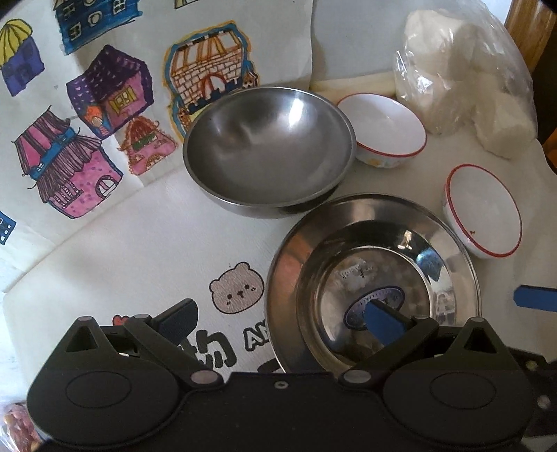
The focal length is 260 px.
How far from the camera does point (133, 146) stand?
0.601 ft

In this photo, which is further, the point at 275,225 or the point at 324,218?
the point at 275,225

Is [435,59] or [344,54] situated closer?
[435,59]

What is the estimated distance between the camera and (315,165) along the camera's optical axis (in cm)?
18.5

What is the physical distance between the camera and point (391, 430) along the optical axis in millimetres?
39

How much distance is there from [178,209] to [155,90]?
0.104 meters

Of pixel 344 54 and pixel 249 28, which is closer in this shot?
pixel 249 28

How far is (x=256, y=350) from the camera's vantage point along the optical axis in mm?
166

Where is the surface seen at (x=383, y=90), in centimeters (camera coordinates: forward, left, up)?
(25.1, -11.9, 17.4)

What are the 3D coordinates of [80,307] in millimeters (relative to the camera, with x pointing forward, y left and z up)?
(174, 179, -61)

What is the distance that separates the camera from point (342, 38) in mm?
202

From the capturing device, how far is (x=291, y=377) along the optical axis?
60mm

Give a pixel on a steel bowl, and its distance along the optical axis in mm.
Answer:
(268, 153), 197 mm

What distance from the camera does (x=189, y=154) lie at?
0.172 meters

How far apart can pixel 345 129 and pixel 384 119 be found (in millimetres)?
79

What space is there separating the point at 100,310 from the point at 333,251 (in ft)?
0.648

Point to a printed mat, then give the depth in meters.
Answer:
(139, 271), 0.189 meters

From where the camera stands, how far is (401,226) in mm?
183

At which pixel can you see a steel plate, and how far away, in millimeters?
[452, 250], 171 millimeters

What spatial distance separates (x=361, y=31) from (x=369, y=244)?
0.226 meters
